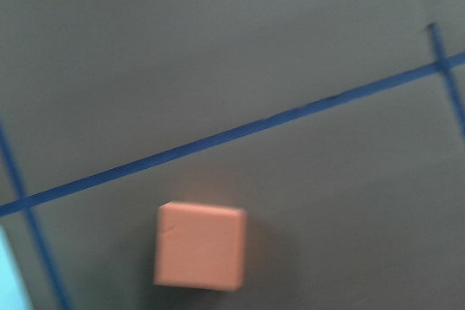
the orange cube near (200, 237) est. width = 67 millimeters.
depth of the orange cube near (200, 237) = 310 millimeters.
